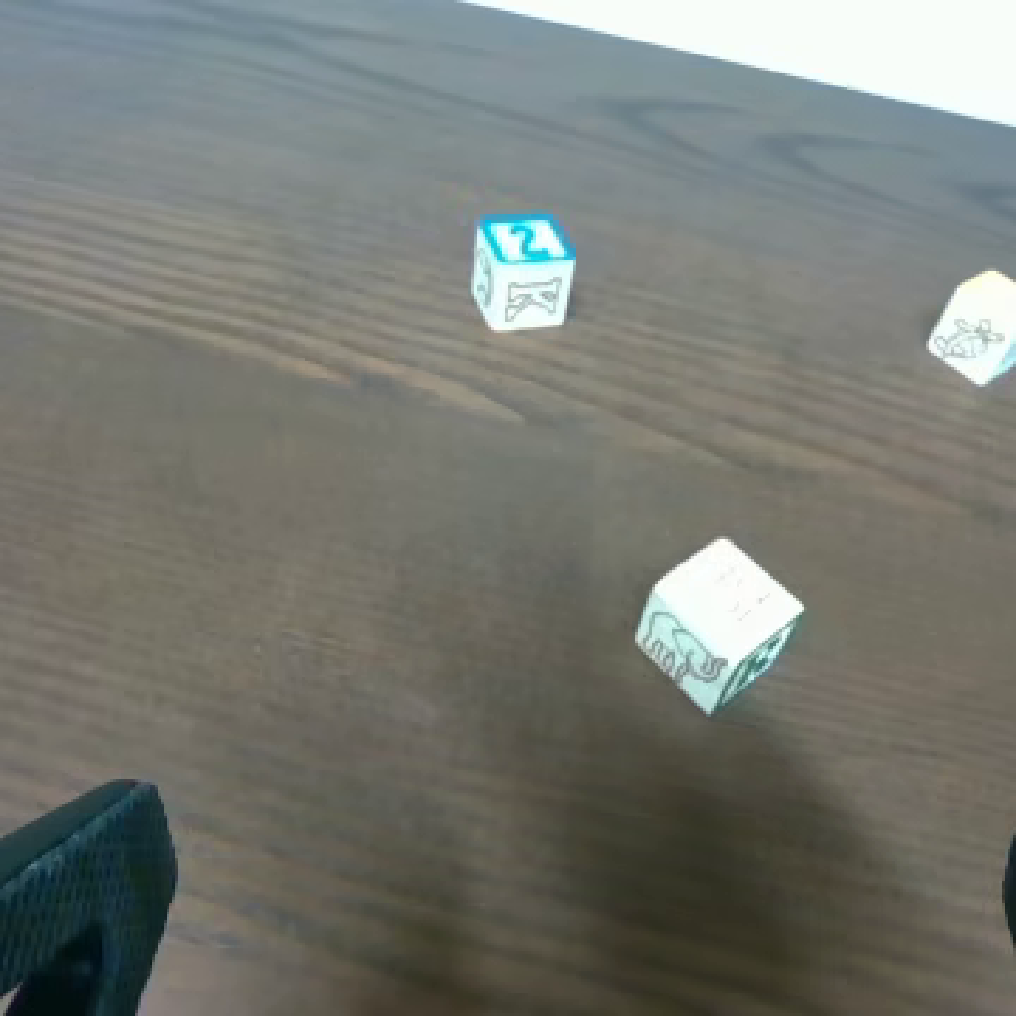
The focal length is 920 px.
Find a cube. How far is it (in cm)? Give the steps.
Position in the image: (718, 622)
Edge pixels: (667, 671), (765, 574)
Span in the image = √((765 - 667)² + (671 - 574)²) = 138 px
Real span ≈ 3.7 cm
Distance from the camera = focal length × real span / span in the image = 920 × 3.7 / 138 = 24.7 cm
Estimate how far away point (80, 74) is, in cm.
41.9
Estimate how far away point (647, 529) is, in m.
0.292
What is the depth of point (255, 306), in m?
0.332
